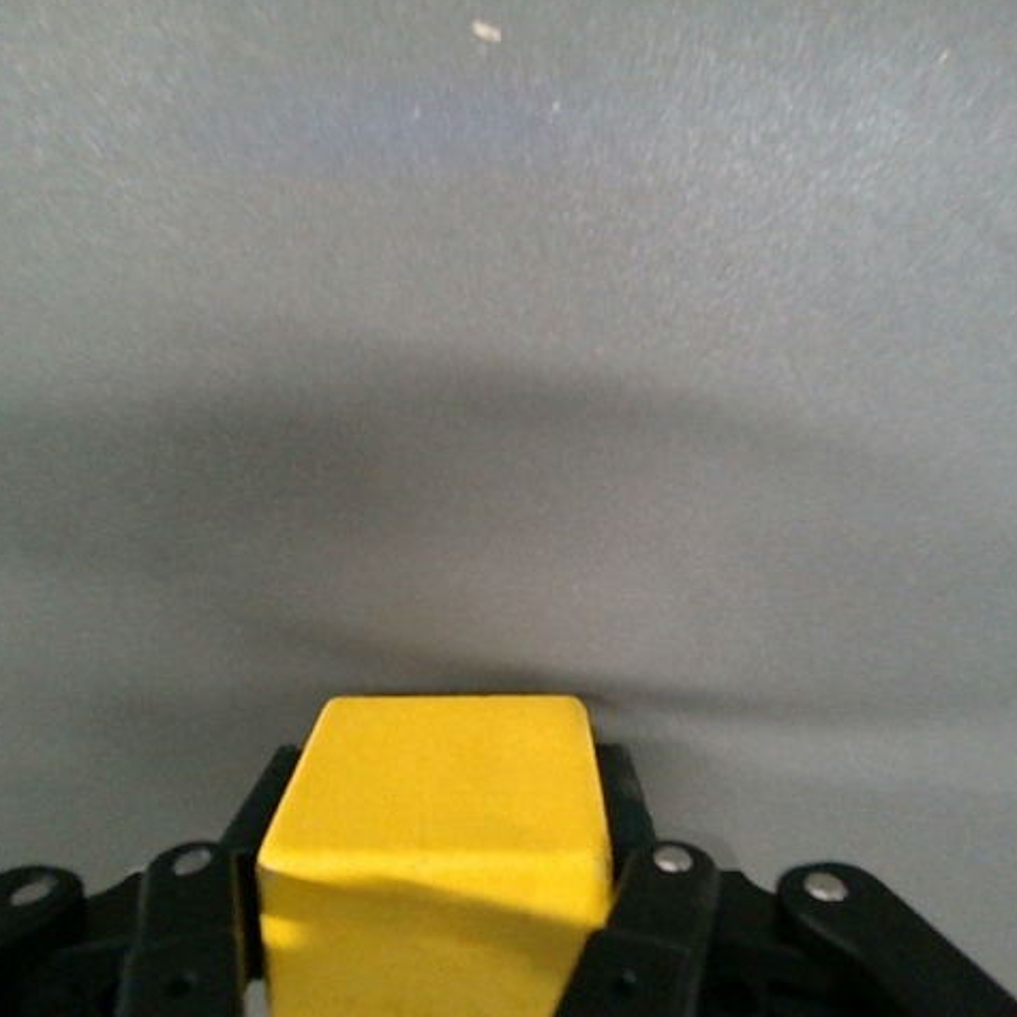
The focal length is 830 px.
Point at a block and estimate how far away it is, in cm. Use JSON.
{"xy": [437, 836], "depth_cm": 11.4}
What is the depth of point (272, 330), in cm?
15.1
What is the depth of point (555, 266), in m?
0.15
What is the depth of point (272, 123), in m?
0.14
